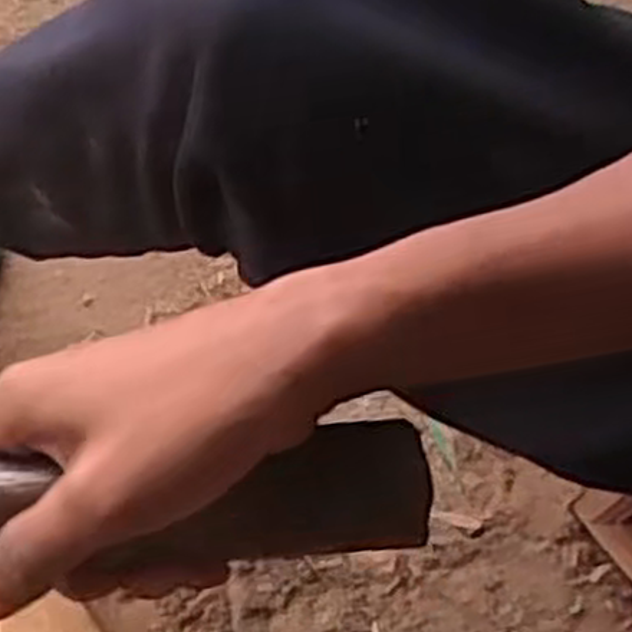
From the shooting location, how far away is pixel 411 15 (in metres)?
0.39

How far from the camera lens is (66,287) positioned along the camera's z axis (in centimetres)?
77.7

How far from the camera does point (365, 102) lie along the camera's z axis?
40.3 cm

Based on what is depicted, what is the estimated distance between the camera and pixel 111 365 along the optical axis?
30.7cm

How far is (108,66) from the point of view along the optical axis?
45.6 cm

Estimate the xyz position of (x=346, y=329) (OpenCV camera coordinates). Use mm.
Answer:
(8, 4, 306)

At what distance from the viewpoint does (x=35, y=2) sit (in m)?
0.87

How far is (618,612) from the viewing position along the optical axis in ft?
2.33

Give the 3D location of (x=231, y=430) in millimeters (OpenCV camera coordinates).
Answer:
(-23, 31, 300)

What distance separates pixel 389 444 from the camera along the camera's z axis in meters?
0.35

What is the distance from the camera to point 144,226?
0.56 meters

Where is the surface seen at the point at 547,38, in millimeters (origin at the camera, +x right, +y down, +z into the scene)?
(82, -100, 407)
